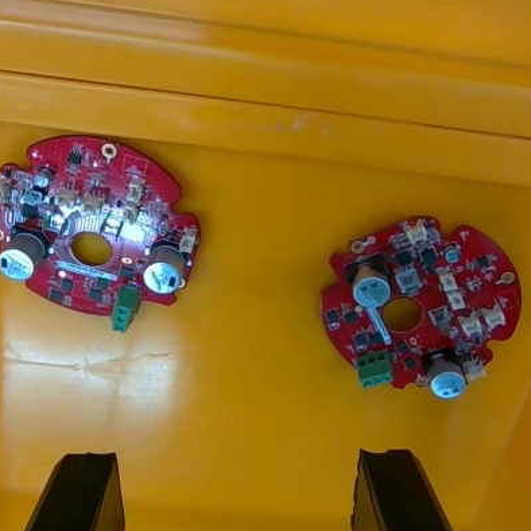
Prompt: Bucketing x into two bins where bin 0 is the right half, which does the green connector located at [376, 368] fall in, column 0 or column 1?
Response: Column 0

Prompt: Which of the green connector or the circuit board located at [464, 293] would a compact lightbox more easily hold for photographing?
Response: The green connector

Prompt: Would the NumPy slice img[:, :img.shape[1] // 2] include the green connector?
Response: No

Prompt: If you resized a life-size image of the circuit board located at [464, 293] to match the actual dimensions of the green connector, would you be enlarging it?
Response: No

